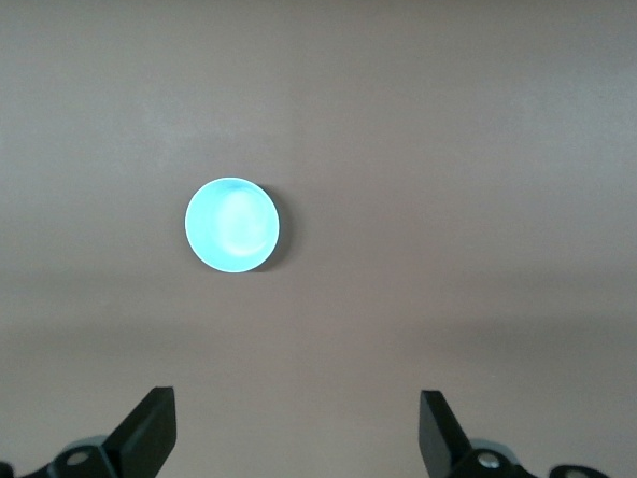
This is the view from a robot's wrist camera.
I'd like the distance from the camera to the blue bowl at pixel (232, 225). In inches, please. Approx. 22.2 inches
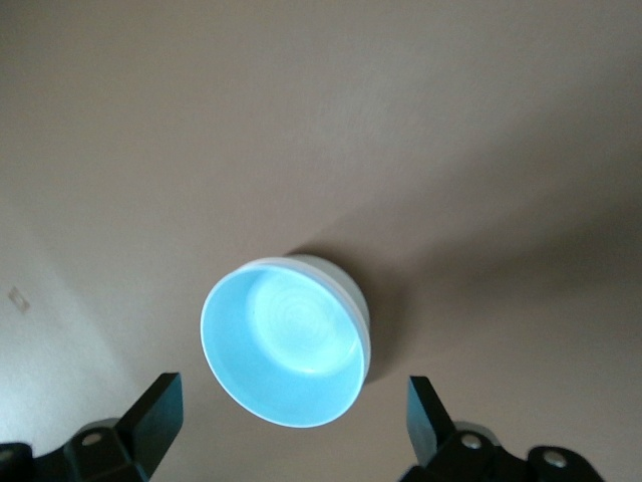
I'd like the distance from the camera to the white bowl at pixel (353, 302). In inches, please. Approx. 9.8 inches
